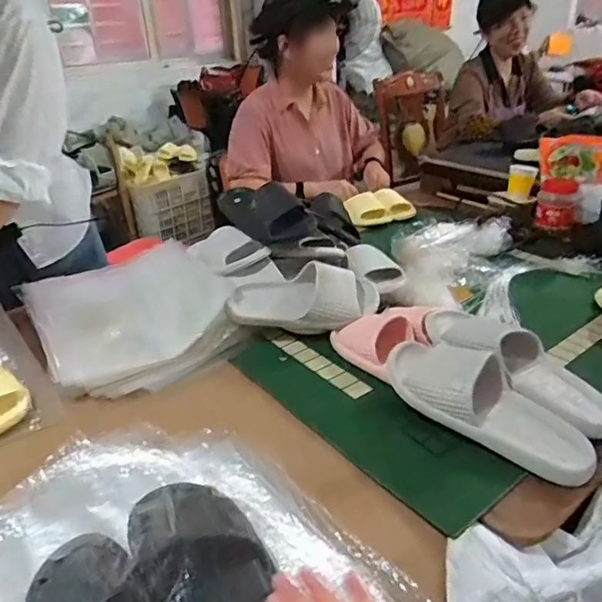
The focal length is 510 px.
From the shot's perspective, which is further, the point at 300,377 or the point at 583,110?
the point at 583,110

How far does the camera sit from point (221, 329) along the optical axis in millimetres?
907

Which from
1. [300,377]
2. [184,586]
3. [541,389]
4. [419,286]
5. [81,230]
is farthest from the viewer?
[81,230]

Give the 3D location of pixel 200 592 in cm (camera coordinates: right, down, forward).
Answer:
(-9.0, 26.2, 45.8)

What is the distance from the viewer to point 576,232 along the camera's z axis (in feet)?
5.302

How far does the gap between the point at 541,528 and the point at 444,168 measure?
1482 millimetres

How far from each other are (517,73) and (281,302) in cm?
199.2

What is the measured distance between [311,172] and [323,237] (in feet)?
2.513

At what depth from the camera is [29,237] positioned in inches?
45.83

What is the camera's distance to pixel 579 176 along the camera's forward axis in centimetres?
139.7

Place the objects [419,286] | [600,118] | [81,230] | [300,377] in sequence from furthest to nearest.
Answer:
[600,118]
[81,230]
[419,286]
[300,377]

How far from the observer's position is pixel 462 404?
2.187ft

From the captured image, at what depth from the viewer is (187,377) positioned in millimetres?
861

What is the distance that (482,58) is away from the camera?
218.9 centimetres

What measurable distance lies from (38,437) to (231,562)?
16.42 inches

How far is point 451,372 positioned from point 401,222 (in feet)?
2.952

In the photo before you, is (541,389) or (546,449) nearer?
(546,449)

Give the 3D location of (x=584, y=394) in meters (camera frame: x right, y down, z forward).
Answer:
(0.406, 0.134, 0.728)

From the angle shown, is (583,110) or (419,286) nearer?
(419,286)

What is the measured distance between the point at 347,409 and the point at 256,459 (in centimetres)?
17.2

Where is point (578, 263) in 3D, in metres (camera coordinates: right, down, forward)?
(0.672, -0.090, 1.232)

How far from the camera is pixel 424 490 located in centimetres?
70.4

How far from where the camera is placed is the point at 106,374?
2.717 feet
